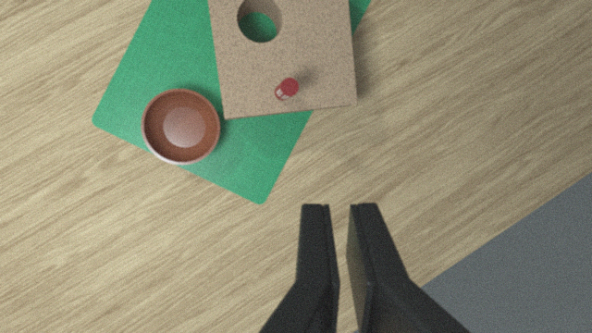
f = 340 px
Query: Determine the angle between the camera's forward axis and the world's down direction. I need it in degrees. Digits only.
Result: 12
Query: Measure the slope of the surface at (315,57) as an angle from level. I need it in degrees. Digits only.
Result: 0
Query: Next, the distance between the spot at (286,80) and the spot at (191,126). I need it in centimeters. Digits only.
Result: 16.6
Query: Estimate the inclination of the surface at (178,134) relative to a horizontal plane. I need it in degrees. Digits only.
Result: 0
